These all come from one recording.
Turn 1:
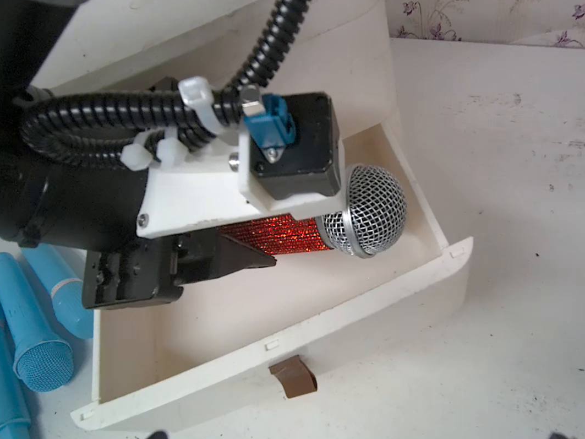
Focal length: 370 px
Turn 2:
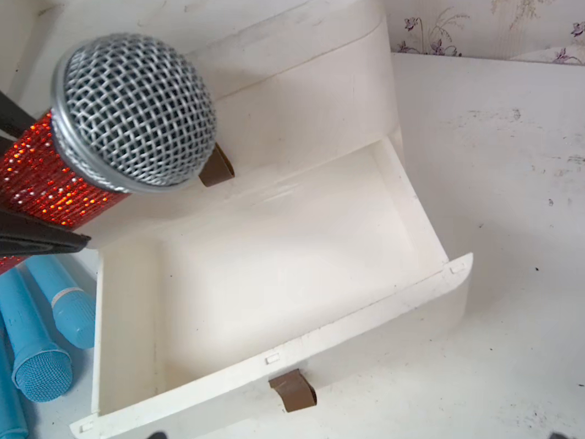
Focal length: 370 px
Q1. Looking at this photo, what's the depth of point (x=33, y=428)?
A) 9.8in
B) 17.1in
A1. B

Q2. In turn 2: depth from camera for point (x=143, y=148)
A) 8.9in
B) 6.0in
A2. B

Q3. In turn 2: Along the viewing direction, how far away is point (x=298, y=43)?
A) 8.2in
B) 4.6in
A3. A

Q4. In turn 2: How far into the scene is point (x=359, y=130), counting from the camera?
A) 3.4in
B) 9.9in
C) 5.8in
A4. B

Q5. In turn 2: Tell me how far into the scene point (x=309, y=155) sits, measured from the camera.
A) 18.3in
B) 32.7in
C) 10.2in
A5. C

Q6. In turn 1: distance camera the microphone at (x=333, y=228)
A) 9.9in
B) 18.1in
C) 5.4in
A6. A

